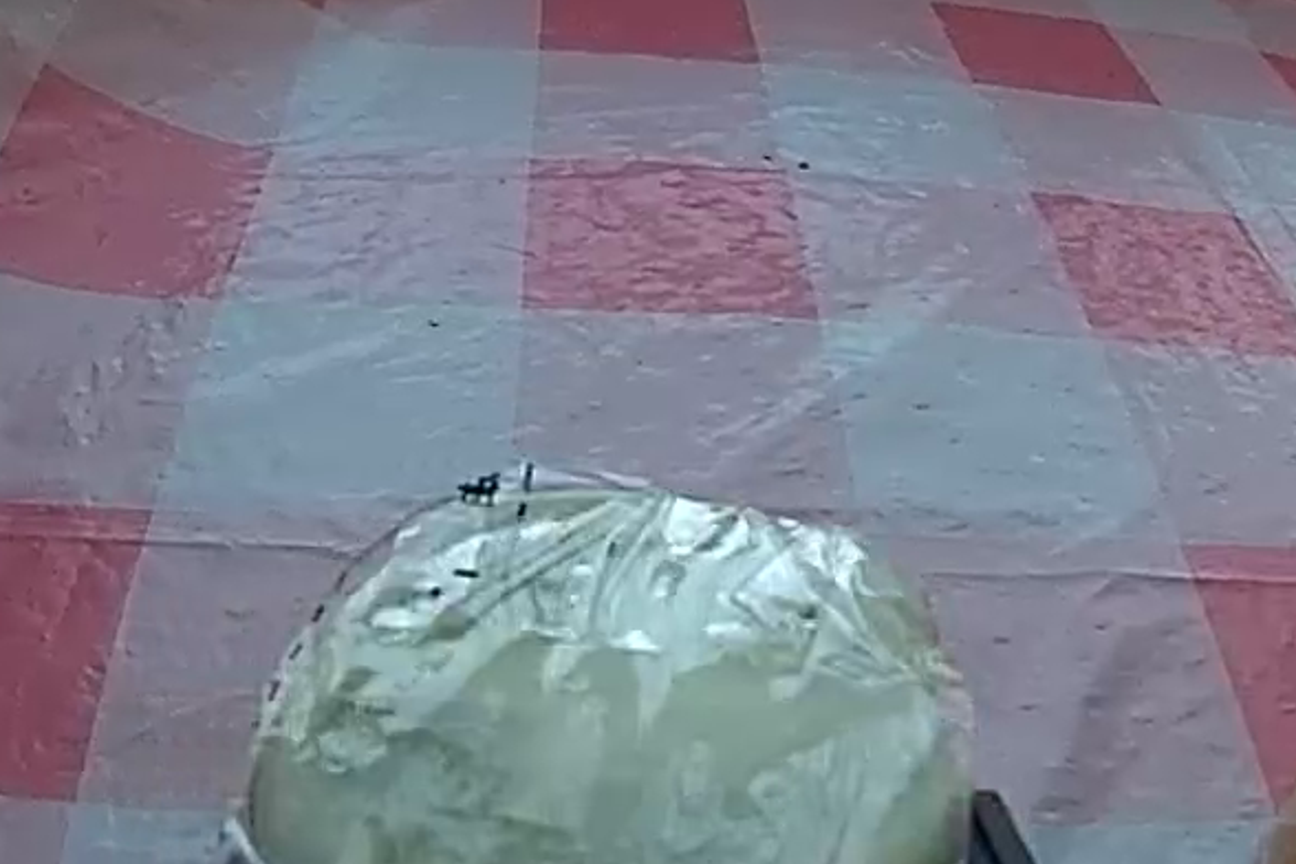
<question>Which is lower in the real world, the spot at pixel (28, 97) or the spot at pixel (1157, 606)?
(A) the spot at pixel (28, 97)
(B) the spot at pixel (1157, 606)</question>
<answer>(B) the spot at pixel (1157, 606)</answer>
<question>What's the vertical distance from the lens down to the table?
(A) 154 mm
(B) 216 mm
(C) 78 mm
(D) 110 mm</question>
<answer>(A) 154 mm</answer>
